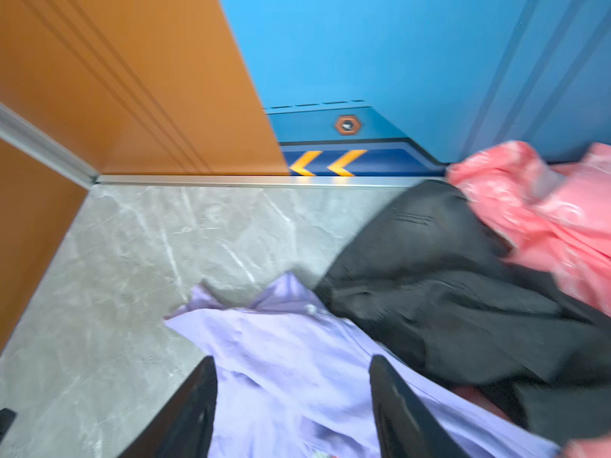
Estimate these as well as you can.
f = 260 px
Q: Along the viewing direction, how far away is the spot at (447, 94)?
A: The spot at (447, 94) lies at roughly 0.351 m from the camera.
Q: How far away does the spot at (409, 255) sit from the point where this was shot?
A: The distance between the lens and the spot at (409, 255) is 0.366 m.
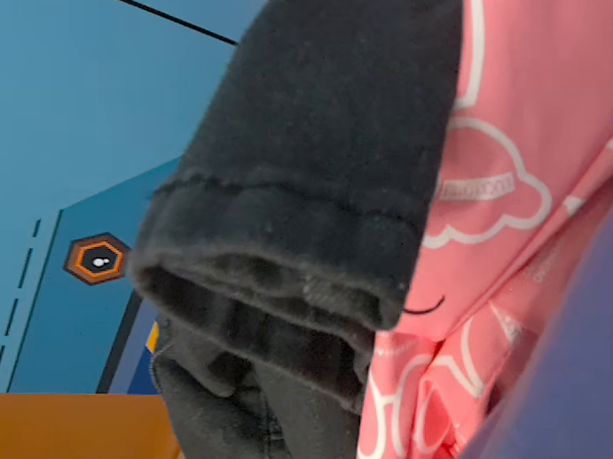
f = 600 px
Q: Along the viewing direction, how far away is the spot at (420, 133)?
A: The spot at (420, 133) lies at roughly 0.130 m from the camera.
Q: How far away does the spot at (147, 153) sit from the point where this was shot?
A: The distance between the lens and the spot at (147, 153) is 0.477 m.
